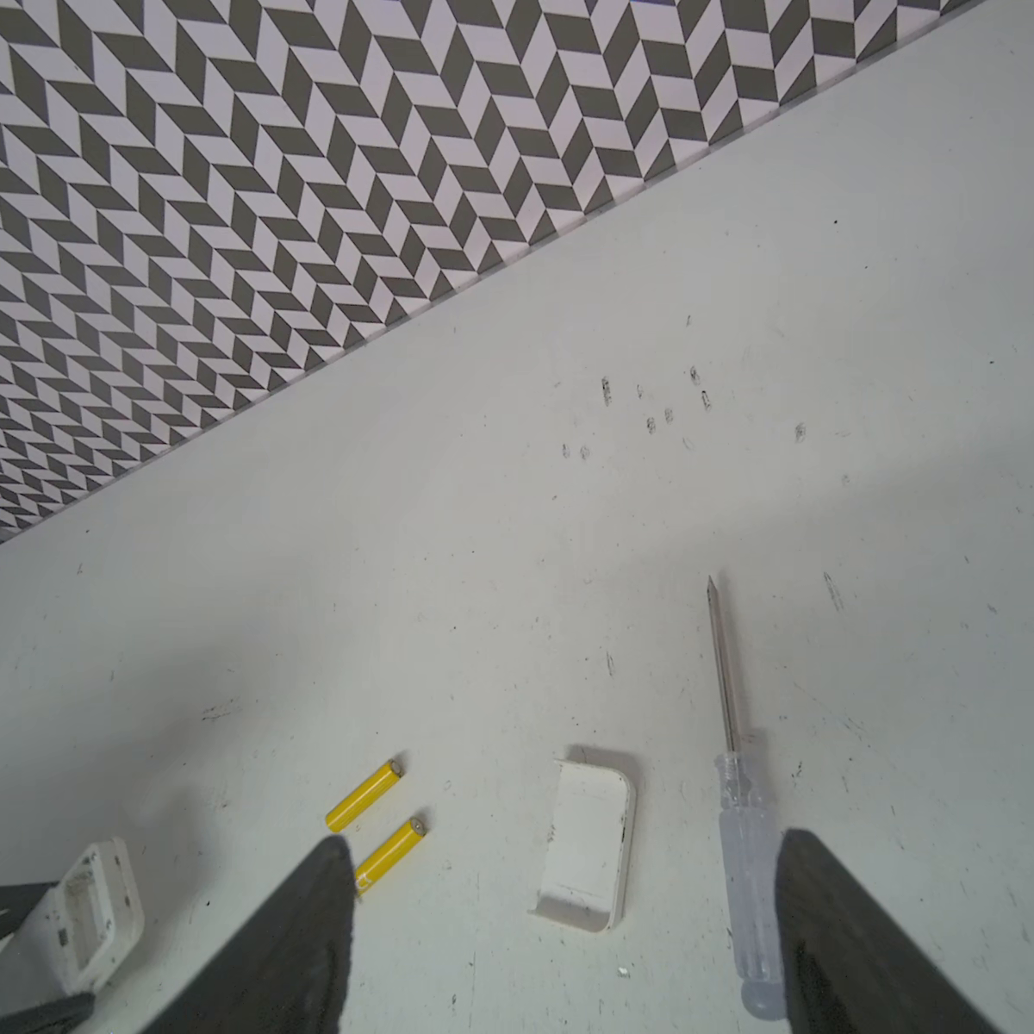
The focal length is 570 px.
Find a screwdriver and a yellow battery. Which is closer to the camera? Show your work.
Screwdriver: at (745, 820), depth ≈ 20.6 cm
Yellow battery: at (378, 784), depth ≈ 28.5 cm
Comparison: 20.6 < 28.5
Closer: screwdriver
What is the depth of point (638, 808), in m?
0.227
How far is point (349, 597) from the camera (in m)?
0.368
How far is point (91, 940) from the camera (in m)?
0.281
